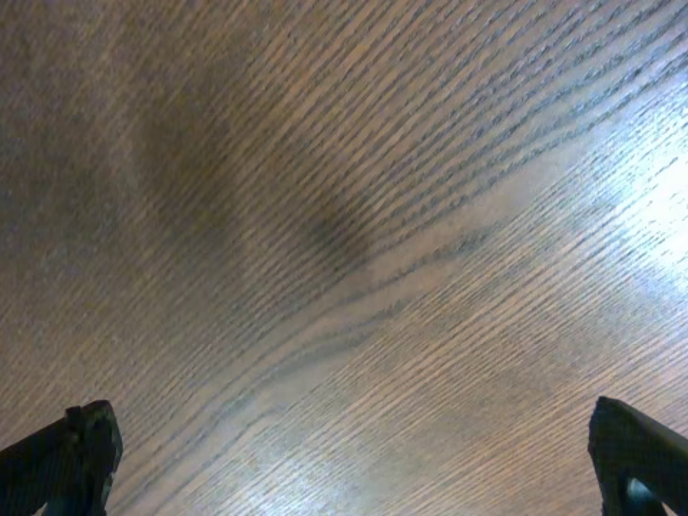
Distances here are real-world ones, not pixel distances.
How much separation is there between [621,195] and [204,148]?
0.412 feet

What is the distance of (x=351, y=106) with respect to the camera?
0.131 metres

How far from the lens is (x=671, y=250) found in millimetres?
145

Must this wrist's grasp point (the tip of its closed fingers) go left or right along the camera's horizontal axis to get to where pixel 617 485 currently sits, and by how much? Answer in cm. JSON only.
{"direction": "right", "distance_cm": 5.1}

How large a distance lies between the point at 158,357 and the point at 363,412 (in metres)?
0.078

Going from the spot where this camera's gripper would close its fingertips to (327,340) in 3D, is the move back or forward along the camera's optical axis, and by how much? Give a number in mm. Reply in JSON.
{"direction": "forward", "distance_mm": 68}

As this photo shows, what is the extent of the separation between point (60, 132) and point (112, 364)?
0.275 ft

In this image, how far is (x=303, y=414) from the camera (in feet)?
0.580

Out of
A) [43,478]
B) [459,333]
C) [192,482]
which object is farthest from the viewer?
[192,482]

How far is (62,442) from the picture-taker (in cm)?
7.7

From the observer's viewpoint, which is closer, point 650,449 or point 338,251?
point 650,449

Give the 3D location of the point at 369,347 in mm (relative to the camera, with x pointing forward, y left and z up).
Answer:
(163, -9, -31)

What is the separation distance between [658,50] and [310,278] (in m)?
0.118

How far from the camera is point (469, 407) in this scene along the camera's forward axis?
0.566ft

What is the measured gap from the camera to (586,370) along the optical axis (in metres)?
0.164

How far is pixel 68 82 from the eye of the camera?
0.131 meters

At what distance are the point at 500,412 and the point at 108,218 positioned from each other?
6.02 inches

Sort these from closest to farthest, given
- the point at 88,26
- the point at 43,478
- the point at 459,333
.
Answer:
1. the point at 43,478
2. the point at 88,26
3. the point at 459,333

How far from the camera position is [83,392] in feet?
0.579

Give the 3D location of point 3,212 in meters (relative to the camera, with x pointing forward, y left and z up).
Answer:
(0.148, 0.109, 0.015)

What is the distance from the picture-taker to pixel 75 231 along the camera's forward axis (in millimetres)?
150

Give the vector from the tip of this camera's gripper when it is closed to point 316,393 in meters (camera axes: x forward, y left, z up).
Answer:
(0.078, 0.010, -0.016)

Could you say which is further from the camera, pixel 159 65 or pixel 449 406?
pixel 449 406

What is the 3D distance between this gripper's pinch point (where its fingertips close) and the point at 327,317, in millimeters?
66

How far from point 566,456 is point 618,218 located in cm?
9.7

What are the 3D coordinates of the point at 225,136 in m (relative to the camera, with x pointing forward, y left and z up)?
(0.136, 0.035, 0.036)
